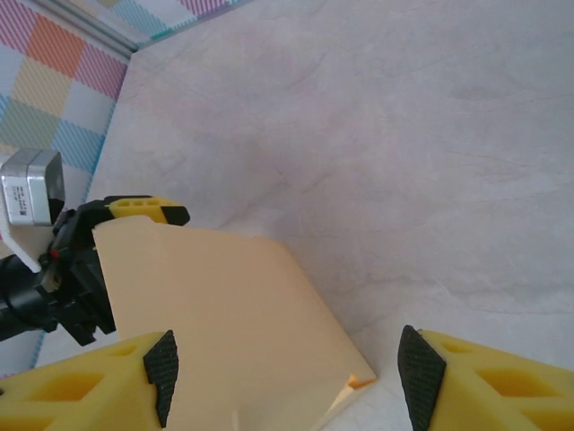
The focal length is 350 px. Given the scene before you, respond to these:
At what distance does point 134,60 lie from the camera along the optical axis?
0.735 metres

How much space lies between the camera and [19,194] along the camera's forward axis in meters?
0.219

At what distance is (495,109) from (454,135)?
0.106ft

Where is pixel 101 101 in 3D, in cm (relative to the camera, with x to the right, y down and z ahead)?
(-40.0, -25.5, 77.2)

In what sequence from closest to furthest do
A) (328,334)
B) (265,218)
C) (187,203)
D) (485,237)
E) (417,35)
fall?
(485,237) → (328,334) → (417,35) → (265,218) → (187,203)

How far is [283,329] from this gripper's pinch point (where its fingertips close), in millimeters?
154

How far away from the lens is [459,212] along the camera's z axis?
10.14 inches

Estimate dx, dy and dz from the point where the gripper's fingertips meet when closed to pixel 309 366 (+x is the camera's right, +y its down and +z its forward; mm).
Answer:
(16, 62, 134)

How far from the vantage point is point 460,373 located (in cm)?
6.6

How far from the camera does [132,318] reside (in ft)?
0.623

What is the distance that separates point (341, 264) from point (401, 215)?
0.217 ft

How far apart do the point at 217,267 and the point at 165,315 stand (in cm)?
6.3

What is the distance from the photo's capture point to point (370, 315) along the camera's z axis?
11.04 inches

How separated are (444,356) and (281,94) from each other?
1.261ft

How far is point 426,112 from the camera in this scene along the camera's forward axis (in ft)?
0.961

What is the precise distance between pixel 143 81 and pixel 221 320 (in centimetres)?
61.7

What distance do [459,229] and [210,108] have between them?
1.242ft

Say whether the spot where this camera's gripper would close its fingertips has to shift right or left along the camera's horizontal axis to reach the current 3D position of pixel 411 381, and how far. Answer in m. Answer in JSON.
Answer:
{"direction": "right", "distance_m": 0.030}

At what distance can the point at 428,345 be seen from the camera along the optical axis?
0.252 ft

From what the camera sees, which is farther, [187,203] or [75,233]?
[187,203]

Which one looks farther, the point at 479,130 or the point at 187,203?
the point at 187,203

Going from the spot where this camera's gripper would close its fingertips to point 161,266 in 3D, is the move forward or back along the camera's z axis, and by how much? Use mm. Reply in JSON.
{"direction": "forward", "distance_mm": 127}

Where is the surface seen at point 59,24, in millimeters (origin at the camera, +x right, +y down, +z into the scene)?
(-445, -383, 696)

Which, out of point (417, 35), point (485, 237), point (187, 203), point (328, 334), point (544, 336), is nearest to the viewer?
point (544, 336)

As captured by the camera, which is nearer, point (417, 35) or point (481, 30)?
point (481, 30)

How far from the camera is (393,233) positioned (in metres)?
0.286

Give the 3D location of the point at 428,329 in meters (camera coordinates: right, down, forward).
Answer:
(0.104, 0.080, 0.251)
